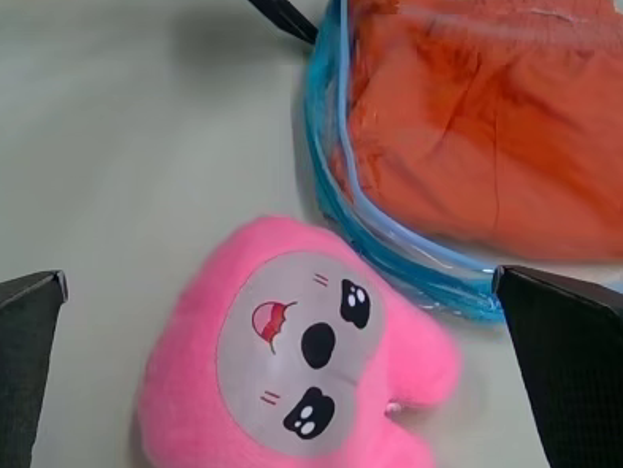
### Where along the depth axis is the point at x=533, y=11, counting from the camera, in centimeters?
36.1

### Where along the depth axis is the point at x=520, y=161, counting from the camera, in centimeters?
29.1

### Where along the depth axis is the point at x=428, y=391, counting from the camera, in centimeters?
19.9

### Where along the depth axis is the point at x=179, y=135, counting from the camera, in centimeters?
33.8

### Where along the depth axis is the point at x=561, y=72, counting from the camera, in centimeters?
32.4

